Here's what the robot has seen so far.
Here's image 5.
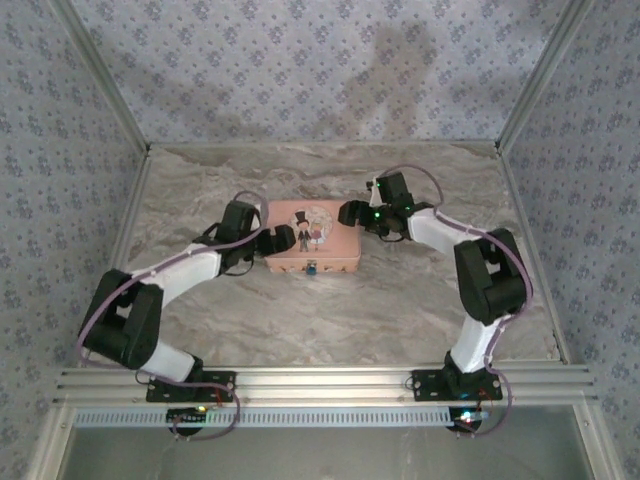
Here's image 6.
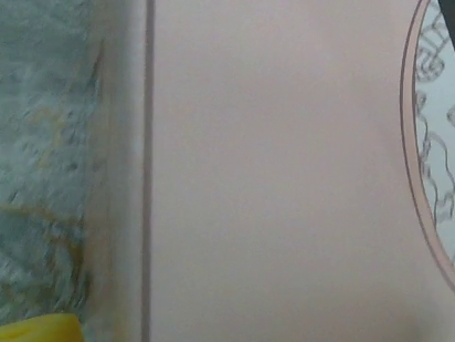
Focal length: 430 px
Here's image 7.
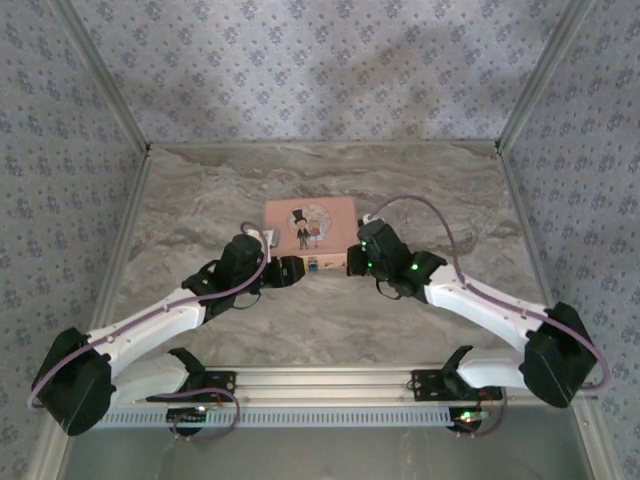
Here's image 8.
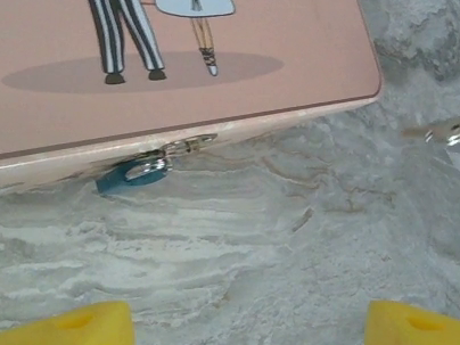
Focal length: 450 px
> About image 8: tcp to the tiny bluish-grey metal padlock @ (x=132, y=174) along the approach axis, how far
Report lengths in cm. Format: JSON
{"answer_cm": 8.7}
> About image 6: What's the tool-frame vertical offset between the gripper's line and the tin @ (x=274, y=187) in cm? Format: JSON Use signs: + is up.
{"up_cm": 3.5}
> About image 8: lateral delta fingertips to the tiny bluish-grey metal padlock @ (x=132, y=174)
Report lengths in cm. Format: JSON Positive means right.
{"right_cm": -4.4}
